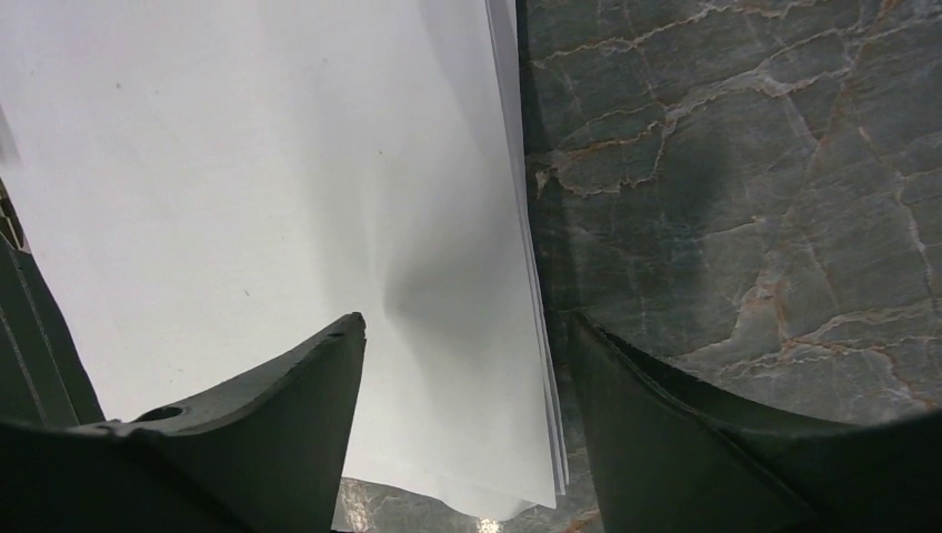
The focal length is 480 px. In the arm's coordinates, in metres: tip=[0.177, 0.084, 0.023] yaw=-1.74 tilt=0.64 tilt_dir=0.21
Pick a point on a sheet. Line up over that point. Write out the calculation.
Sheet: at (260, 182)
Going straight down, the gripper lands at: (477, 305)
Error right in the picture ≈ -0.081 m
Error up in the picture ≈ 0.039 m
Picture right, in the arm's axes = (cos(yaw), sin(yaw)) = (cos(-1.74), sin(-1.74)) = (-0.168, -0.986)
Picture up, in the arm's axes = (-sin(yaw), cos(yaw)) = (0.986, -0.168)
Move = error right × picture right + error up × picture up = -0.081 × (-0.168, -0.986) + 0.039 × (0.986, -0.168) = (0.052, 0.073) m
Goal = tip + move = (0.177, 0.084) + (0.052, 0.073) = (0.229, 0.157) m
Length of the move = √(0.052² + 0.073²) = 0.090 m
Lined up before the move (within 0.02 m)? 0.090 ≥ 0.02, so no
